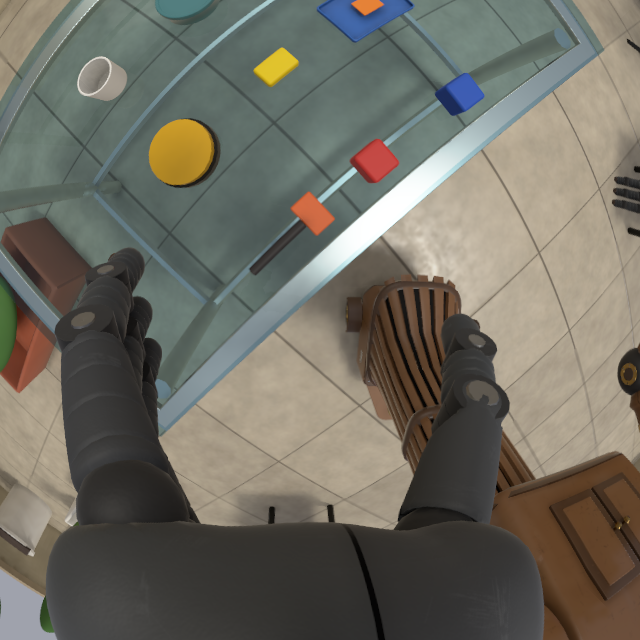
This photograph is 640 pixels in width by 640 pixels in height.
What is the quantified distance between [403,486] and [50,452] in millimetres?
2659

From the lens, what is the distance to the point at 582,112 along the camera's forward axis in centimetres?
97.0

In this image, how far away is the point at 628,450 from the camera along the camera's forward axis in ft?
7.578

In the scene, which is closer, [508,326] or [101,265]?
[101,265]

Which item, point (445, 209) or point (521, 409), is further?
point (521, 409)

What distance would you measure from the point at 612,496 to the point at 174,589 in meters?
0.557

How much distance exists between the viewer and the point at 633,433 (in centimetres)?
216.0

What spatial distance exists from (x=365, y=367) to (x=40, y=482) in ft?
10.354

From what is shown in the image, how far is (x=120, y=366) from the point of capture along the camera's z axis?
0.058 metres

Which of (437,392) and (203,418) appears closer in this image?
(437,392)

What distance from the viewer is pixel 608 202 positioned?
116.7cm

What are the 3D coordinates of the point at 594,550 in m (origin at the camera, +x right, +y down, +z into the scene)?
(0.335, 0.282, 0.205)

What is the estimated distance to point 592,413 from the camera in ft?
6.032

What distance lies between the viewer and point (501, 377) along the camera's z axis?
1561 mm

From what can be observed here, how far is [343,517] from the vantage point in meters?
1.996

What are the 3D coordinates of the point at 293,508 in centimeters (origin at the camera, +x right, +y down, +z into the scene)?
(-18.3, 129.9, 190.9)

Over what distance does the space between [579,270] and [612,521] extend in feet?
5.270

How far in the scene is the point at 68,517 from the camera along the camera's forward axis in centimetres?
147.0

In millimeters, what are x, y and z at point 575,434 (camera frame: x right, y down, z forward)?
(2138, 958, 1915)

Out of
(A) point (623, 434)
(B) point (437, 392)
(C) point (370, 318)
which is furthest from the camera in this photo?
(A) point (623, 434)

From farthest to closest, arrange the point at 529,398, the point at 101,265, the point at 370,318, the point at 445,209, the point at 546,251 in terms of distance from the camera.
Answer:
the point at 529,398
the point at 546,251
the point at 445,209
the point at 370,318
the point at 101,265

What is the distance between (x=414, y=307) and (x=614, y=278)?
1588mm

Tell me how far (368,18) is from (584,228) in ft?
5.298
